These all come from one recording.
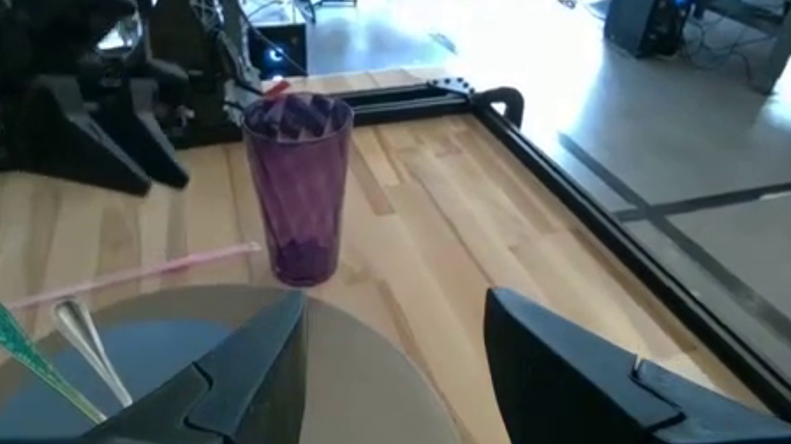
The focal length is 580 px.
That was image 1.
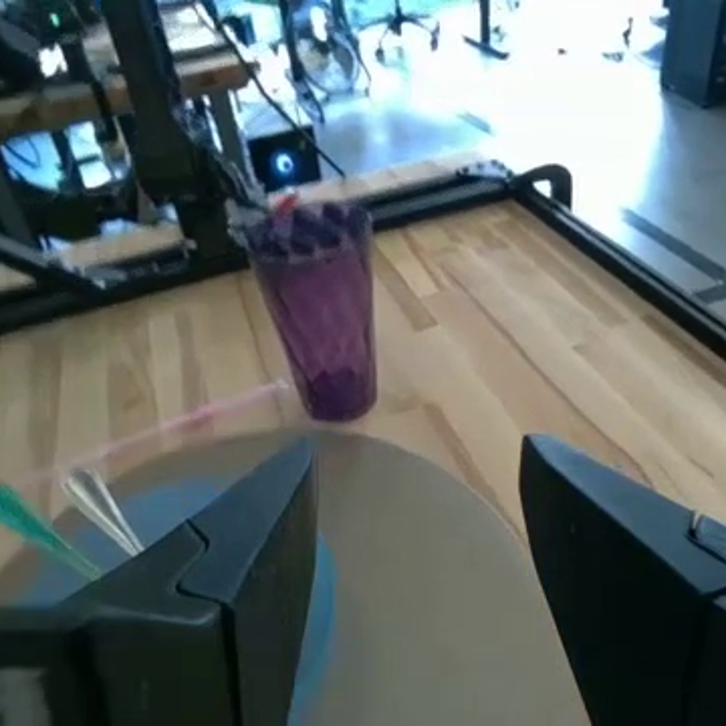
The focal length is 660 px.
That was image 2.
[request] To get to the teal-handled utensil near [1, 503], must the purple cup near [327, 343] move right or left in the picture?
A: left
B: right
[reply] A
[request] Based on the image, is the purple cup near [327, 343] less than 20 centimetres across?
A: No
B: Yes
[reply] B
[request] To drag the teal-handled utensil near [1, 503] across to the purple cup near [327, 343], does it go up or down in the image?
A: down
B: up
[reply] B
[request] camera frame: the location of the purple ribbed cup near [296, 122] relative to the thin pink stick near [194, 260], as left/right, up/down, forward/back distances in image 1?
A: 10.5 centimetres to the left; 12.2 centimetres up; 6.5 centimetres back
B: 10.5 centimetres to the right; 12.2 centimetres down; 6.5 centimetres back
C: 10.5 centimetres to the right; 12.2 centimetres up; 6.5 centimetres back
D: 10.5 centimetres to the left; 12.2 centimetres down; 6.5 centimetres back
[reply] C
